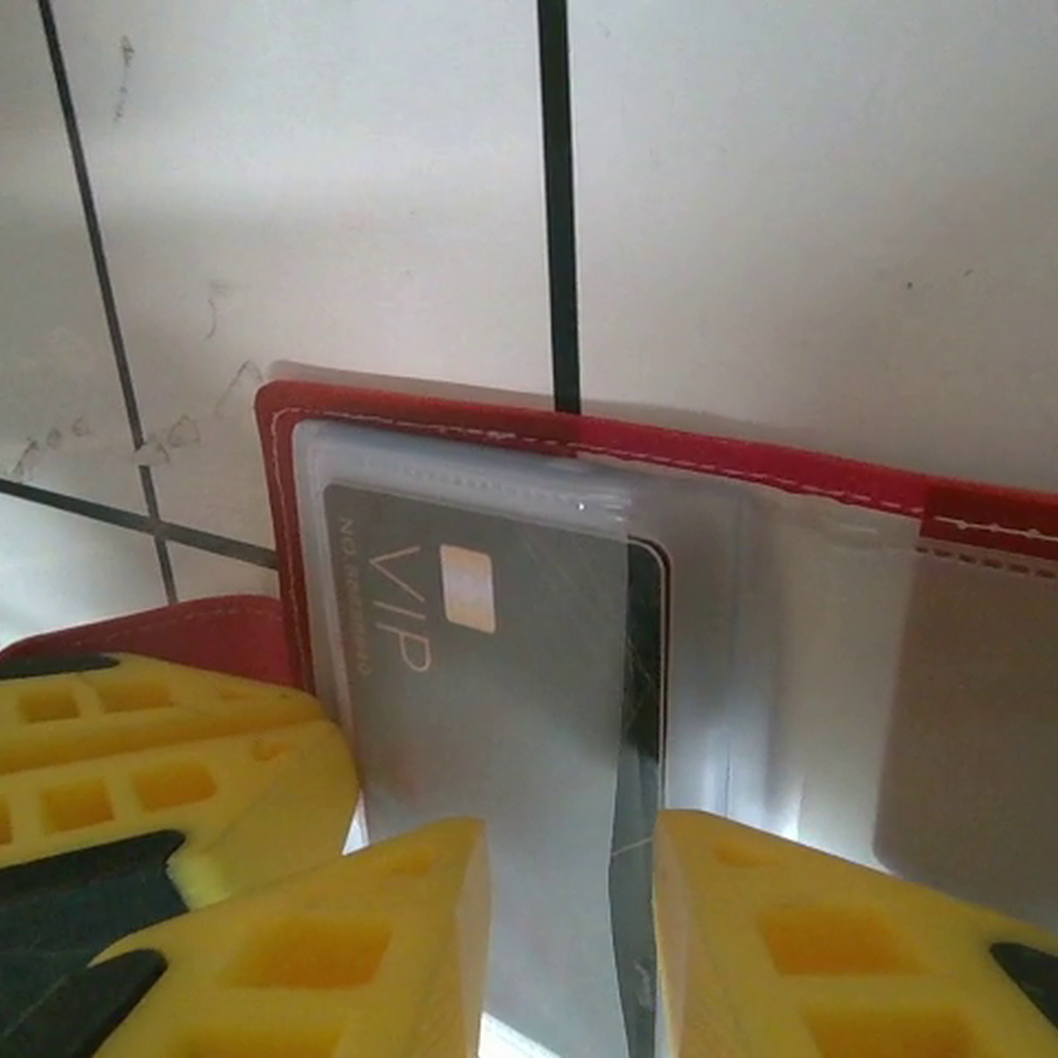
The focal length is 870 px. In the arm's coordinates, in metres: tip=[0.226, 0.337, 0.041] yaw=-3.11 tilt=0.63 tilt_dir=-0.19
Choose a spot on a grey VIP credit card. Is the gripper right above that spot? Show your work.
Grey VIP credit card: at (503, 640)
Where the gripper would land: (644, 787)
Error right in the picture ≈ -0.021 m
Error up in the picture ≈ 0.014 m
Picture right, in the arm's axes = (cos(yaw), sin(yaw)) = (cos(-3.11), sin(-3.11)) = (-1.000, -0.032)
Picture up, in the arm's axes = (-sin(yaw), cos(yaw)) = (0.032, -1.000)
Move = error right × picture right + error up × picture up = -0.021 × (-1.000, -0.032) + 0.014 × (0.032, -1.000) = (0.021, -0.013) m
New position = tip + move = (0.226, 0.337) + (0.021, -0.013) = (0.247, 0.324) m
Length of the move = √(0.021² + (-0.013)²) = 0.025 m
Lined up (within 0.02 m)? 0.025 ≥ 0.02, so no
